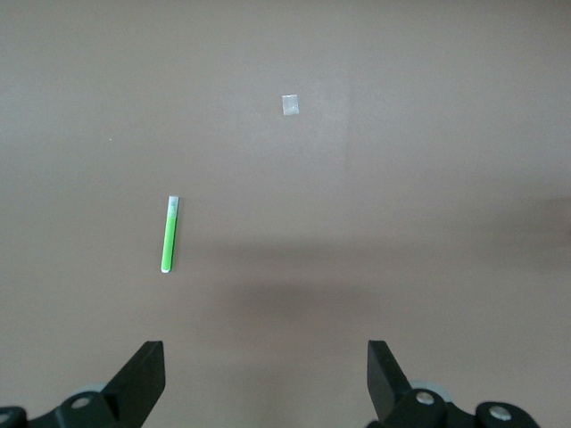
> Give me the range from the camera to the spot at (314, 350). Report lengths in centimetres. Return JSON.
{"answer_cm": 60.3}
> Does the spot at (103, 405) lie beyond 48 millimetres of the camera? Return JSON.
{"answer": true}
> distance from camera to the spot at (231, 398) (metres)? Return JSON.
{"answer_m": 0.627}
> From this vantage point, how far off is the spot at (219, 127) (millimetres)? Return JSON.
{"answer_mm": 557}
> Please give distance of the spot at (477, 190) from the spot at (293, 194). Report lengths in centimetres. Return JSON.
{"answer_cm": 29.4}
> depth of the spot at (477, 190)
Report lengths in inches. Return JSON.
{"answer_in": 21.5}
